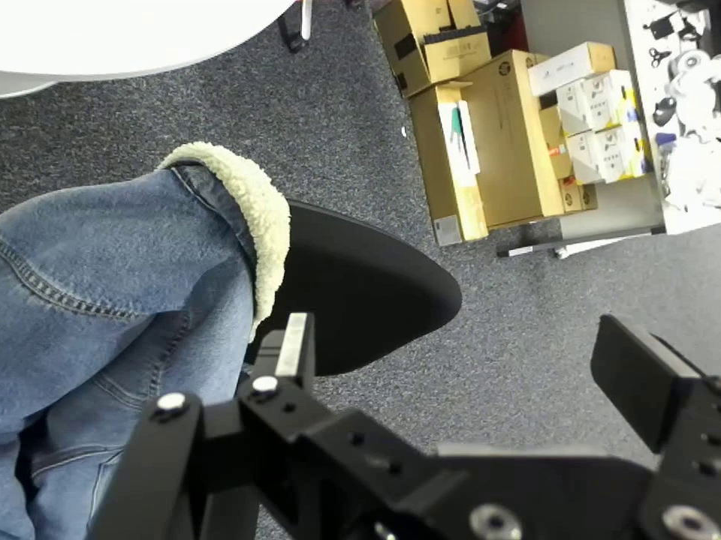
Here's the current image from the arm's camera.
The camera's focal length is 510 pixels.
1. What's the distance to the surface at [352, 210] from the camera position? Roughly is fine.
Depth: 1.82 m.
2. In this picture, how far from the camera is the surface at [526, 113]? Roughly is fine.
About 1.86 m.
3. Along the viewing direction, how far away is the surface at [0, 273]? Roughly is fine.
Roughly 0.38 m from the viewpoint.
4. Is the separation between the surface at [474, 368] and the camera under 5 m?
yes
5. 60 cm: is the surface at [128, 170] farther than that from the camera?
yes
